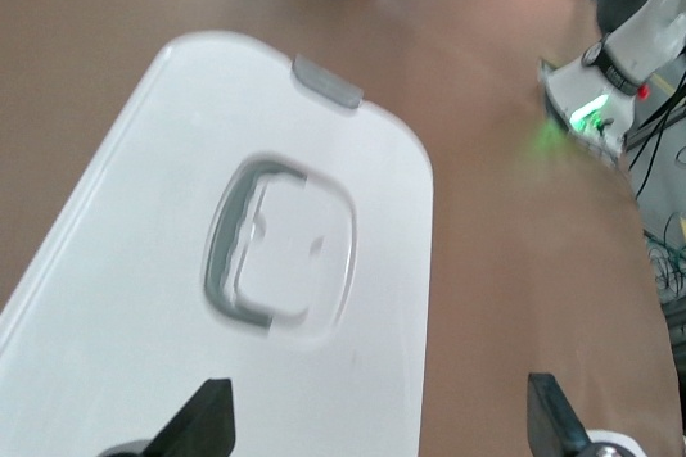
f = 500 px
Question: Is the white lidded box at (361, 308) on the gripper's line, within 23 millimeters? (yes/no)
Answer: no

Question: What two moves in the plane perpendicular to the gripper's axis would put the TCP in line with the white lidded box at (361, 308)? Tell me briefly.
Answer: The gripper should go 27 millimeters left and 32 millimeters down.

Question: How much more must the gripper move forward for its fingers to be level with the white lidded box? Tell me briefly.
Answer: 182 millimeters more.

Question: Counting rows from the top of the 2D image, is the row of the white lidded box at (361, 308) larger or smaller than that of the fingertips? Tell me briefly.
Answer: The row number is smaller for the white lidded box at (361, 308).

